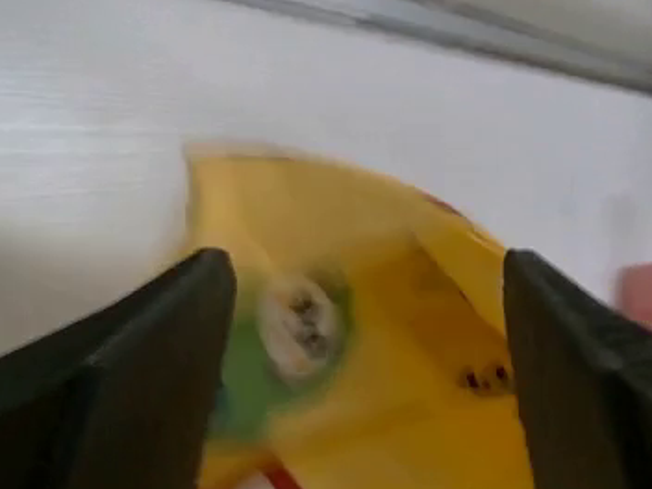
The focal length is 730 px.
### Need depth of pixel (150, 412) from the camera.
0.108 m.

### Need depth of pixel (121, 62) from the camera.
0.353 m.

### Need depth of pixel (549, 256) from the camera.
0.637 m.

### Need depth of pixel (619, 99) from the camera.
0.758 m.

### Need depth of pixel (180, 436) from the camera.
0.123 m.

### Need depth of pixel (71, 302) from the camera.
0.337 m.

